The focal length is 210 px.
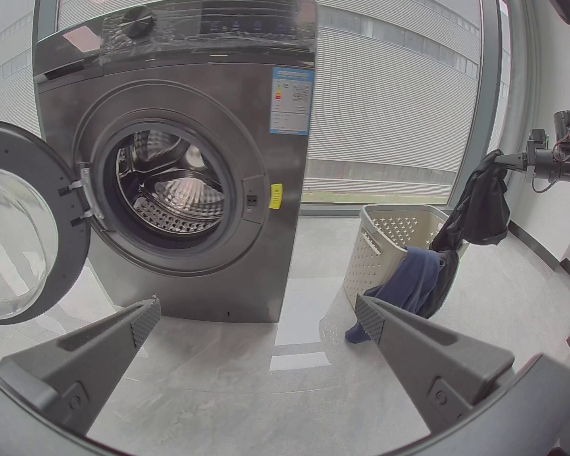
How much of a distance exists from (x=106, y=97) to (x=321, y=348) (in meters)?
0.86

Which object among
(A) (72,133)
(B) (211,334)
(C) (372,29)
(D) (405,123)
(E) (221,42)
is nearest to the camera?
(E) (221,42)

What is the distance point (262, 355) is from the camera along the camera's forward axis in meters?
0.59

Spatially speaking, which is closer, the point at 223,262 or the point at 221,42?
the point at 221,42

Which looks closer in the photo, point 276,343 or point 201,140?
point 201,140

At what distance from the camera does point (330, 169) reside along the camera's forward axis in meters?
1.25

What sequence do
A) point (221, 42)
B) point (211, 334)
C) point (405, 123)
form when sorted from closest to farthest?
point (221, 42), point (211, 334), point (405, 123)

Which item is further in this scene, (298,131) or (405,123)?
(405,123)

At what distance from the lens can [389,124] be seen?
1.13 meters

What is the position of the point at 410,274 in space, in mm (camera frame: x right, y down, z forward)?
(330, 128, 507)

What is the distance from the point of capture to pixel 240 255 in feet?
1.58

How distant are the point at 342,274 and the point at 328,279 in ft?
0.24

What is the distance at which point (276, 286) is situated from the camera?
556 millimetres

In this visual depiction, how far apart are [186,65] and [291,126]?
0.20 m

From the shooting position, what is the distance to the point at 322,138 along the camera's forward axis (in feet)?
3.71

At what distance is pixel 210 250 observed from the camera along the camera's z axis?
18.29 inches

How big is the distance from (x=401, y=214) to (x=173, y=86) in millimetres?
831

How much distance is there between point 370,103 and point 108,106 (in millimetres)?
1257

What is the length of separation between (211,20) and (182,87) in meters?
0.12

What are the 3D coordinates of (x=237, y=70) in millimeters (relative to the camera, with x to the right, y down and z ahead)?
(-68, -246, 258)

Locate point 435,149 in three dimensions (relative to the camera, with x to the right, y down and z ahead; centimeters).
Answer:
(112.8, -53.0, 128.2)

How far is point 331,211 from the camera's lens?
1.32 meters

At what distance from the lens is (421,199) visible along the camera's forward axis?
152.2 centimetres
